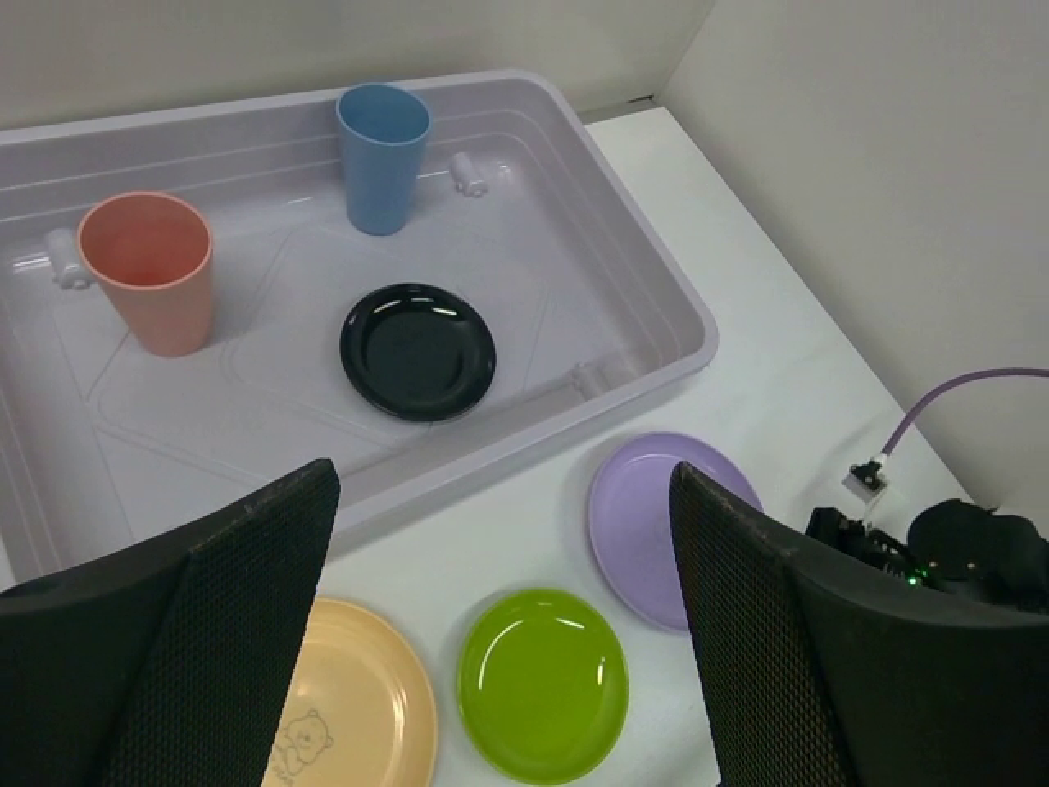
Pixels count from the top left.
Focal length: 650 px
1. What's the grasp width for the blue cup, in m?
around 0.073 m
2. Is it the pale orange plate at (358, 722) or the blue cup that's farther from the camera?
the blue cup
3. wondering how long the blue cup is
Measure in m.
around 0.144 m
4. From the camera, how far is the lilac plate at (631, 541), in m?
around 0.625 m
